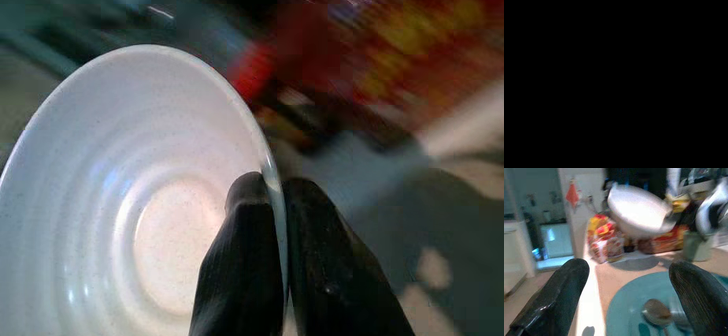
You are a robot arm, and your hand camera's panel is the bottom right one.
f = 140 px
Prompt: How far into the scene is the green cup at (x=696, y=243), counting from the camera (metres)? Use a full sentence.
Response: From where the picture was taken, the green cup at (x=696, y=243) is about 0.385m away.

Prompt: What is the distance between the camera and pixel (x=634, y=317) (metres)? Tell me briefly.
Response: The z-distance from the camera to pixel (x=634, y=317) is 0.205m.

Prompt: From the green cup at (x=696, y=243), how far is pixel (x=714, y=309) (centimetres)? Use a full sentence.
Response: Measured in 3D, the distance from the green cup at (x=696, y=243) to pixel (x=714, y=309) is 37.3cm.

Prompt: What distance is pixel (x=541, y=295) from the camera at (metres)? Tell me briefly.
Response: Looking through the camera, pixel (x=541, y=295) is about 0.061m away.

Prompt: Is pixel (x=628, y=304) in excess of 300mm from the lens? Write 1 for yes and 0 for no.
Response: 0

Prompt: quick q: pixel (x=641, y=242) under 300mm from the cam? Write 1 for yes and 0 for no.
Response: 0

